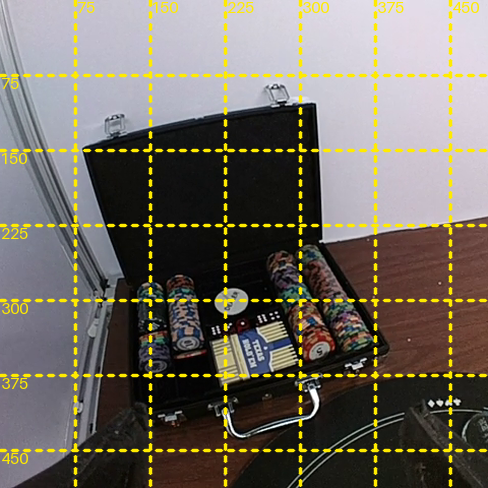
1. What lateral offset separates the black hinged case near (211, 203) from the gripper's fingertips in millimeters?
left 86 millimetres
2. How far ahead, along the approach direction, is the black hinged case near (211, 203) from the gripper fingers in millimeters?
366 millimetres
